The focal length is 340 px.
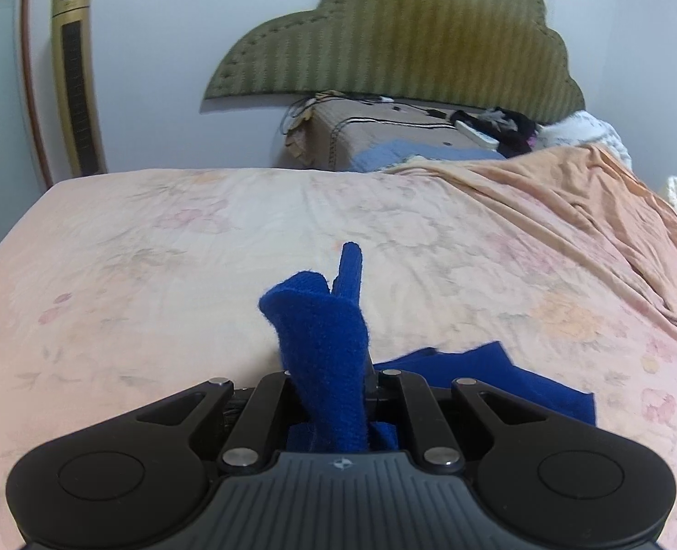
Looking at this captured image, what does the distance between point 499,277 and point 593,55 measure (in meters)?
1.981

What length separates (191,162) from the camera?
4.006 feet

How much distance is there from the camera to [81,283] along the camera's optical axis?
12.71 inches

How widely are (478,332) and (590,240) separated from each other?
322 millimetres

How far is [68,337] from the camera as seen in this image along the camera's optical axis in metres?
0.267

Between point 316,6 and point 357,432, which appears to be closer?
point 357,432

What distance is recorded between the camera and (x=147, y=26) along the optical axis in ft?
2.662

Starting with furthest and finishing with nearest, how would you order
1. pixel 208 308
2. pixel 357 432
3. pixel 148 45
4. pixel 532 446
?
pixel 148 45, pixel 208 308, pixel 357 432, pixel 532 446

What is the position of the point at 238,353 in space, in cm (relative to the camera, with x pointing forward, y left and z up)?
(29.1, 9.0, -7.0)

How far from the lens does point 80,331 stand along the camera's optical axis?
27.6 cm

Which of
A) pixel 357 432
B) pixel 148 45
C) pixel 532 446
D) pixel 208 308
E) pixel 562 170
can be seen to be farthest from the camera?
pixel 148 45

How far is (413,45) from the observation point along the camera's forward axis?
1103mm

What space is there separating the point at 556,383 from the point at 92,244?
58.8 cm

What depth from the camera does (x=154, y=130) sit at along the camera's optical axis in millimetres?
1083

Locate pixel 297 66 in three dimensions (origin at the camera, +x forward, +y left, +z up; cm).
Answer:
(106.9, 15.4, 75.7)

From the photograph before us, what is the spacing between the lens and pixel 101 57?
0.814 meters

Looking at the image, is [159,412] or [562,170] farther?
[562,170]

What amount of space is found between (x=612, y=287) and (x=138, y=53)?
147.4 cm

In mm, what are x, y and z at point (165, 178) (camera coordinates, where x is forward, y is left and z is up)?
(522, 302, 166)

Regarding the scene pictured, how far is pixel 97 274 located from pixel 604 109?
2.506 meters

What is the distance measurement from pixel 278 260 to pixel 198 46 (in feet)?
3.431

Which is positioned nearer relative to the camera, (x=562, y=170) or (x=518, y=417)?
(x=518, y=417)

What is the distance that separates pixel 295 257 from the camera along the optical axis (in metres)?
0.399
